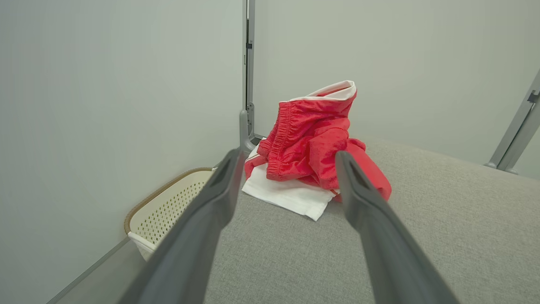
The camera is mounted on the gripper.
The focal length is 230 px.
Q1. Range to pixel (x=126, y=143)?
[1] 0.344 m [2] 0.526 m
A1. 2

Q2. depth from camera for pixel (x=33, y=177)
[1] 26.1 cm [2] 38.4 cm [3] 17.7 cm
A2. 2

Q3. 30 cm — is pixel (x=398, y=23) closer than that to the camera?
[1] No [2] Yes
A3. 1

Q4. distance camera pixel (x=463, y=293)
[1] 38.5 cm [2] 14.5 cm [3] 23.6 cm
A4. 3

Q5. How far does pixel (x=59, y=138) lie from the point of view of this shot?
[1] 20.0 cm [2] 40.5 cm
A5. 2

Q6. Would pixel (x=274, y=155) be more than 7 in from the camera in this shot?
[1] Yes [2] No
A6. 1

